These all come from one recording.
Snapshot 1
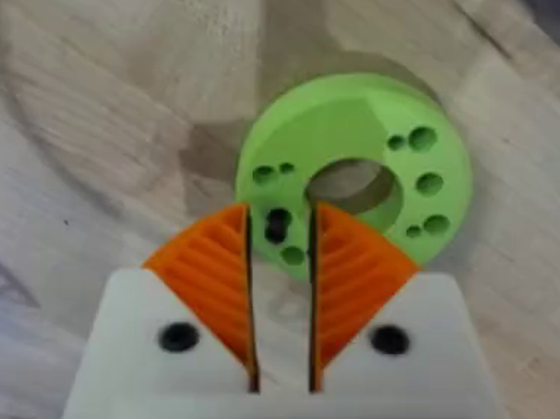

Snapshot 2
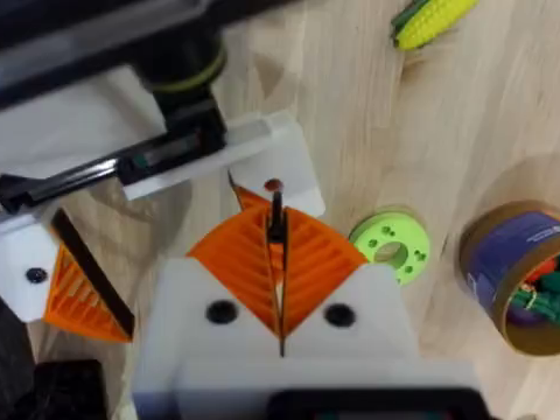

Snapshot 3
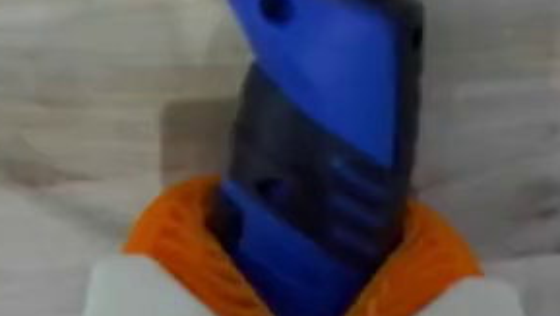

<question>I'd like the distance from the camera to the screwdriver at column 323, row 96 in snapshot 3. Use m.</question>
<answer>0.162 meters</answer>
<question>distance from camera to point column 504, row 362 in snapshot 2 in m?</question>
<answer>0.593 meters</answer>
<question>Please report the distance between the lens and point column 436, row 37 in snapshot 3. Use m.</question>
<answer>0.184 meters</answer>
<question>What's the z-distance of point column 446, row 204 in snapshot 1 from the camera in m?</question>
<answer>0.214 meters</answer>
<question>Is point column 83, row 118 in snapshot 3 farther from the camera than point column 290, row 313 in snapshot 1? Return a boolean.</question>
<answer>false</answer>
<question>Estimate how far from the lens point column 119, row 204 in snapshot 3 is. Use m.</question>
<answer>0.202 meters</answer>
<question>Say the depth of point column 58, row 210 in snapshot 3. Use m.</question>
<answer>0.203 meters</answer>
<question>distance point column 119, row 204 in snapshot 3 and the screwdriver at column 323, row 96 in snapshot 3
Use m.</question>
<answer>0.074 meters</answer>
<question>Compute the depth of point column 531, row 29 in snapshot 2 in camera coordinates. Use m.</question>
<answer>0.384 meters</answer>
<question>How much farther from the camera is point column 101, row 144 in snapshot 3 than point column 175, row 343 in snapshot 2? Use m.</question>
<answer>0.060 meters</answer>
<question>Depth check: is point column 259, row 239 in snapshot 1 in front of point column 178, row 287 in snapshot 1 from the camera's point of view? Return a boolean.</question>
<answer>false</answer>
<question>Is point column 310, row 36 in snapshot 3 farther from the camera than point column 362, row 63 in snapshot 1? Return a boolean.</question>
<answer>false</answer>
